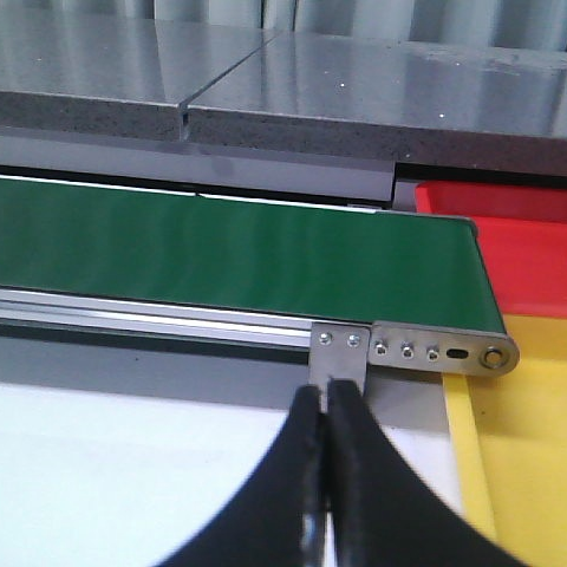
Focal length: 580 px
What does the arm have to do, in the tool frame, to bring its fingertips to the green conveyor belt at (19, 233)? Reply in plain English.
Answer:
In the end effector's own frame, reaching the green conveyor belt at (19, 233) takes a move of 8.1 inches left, 1.7 inches down and 10.8 inches forward.
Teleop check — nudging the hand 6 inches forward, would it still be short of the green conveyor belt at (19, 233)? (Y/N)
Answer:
Y
